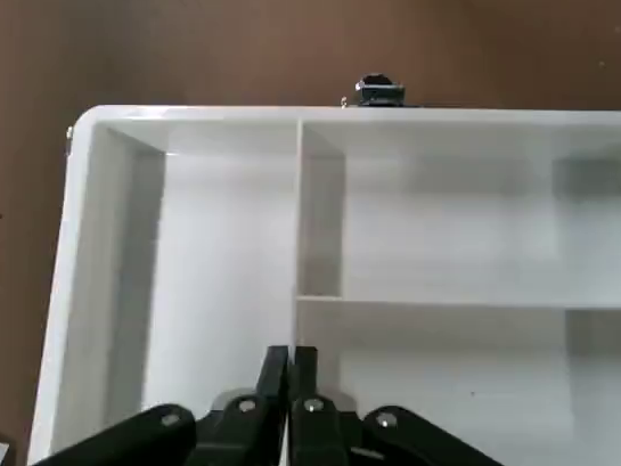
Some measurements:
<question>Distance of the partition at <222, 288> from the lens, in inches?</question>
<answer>7.5 in.</answer>
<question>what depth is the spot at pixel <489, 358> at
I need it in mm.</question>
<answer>Looks like 186 mm.</answer>
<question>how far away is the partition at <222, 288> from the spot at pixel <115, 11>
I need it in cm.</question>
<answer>Close to 23.2 cm.</answer>
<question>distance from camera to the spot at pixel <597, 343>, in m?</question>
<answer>Roughly 0.181 m.</answer>
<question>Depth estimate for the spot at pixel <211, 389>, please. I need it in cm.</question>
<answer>Depth: 18.7 cm.</answer>
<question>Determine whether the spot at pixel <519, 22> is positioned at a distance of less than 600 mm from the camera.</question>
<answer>Yes.</answer>
